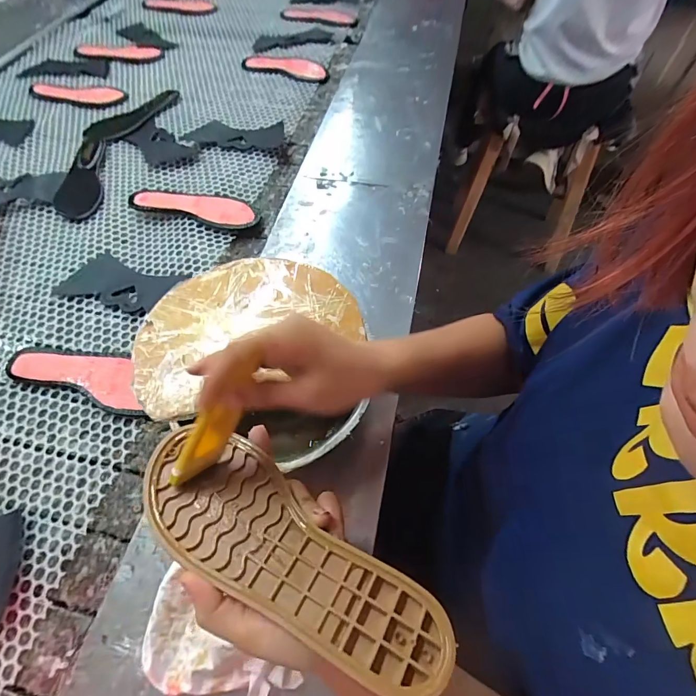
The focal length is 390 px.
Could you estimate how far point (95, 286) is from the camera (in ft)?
1.910

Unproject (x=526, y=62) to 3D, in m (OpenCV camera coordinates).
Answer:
(0.462, -0.737, 1.007)

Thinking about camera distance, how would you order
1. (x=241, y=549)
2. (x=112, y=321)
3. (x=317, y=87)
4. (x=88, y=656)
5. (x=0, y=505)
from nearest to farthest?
1. (x=241, y=549)
2. (x=88, y=656)
3. (x=0, y=505)
4. (x=112, y=321)
5. (x=317, y=87)

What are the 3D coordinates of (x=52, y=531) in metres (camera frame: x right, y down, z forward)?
(-0.312, 0.194, 0.407)

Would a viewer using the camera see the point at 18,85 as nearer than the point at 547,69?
Yes

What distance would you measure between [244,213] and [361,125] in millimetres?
300

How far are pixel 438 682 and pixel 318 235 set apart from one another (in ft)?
1.770

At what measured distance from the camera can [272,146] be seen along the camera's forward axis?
0.751 m

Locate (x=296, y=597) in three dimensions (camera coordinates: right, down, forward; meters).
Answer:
(-0.031, 0.150, 0.231)

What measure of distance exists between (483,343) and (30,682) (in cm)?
51.6

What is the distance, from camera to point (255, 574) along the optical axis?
241 millimetres

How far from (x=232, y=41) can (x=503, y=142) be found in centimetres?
83.8

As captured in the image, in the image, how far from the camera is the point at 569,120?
108.9cm

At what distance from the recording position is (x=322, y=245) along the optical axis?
1.915 feet

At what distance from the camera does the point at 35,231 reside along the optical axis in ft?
2.162

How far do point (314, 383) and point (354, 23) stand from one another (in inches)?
46.62

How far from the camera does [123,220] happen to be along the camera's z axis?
66.1 centimetres

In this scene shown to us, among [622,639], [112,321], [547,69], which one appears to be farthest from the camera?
[547,69]

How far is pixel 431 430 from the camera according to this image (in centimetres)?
56.7

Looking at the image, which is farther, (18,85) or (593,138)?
(593,138)

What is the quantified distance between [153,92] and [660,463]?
3.677 ft

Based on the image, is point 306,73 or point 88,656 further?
point 306,73

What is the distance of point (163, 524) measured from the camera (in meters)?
0.261
